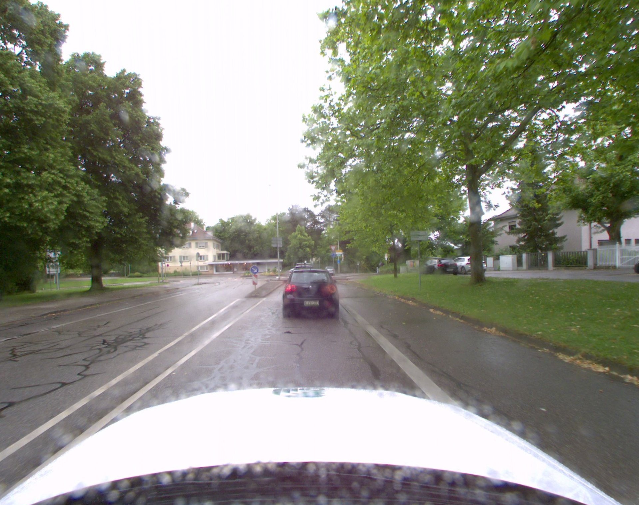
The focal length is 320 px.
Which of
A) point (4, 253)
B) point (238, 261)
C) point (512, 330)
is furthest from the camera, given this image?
point (238, 261)

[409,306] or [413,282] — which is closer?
[409,306]

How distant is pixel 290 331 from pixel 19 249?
65.9ft

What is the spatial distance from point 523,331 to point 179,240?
2589cm

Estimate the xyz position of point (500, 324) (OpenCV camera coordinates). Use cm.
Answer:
(423, 169, 797)

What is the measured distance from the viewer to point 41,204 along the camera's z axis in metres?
13.5

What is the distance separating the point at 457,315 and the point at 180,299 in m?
13.2

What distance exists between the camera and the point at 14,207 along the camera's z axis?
1320 centimetres

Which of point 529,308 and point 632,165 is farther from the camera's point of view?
point 632,165

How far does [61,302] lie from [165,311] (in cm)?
917

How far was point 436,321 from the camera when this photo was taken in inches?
358

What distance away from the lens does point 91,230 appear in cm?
1697

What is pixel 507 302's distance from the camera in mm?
10349

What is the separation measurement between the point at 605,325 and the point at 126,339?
10037mm

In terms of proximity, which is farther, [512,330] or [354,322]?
[354,322]

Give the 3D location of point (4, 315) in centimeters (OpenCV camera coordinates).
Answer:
(-1221, 242, 1148)

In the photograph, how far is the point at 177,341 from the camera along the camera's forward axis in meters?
6.37

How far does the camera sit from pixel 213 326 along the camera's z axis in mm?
8110

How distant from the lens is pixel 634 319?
7.09 meters

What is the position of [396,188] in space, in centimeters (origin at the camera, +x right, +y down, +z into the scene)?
(299, -247, 1327)

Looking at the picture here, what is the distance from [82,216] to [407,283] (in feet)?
62.0

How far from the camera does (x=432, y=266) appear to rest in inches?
1107

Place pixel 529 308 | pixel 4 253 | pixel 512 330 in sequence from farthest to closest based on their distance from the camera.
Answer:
pixel 4 253, pixel 529 308, pixel 512 330
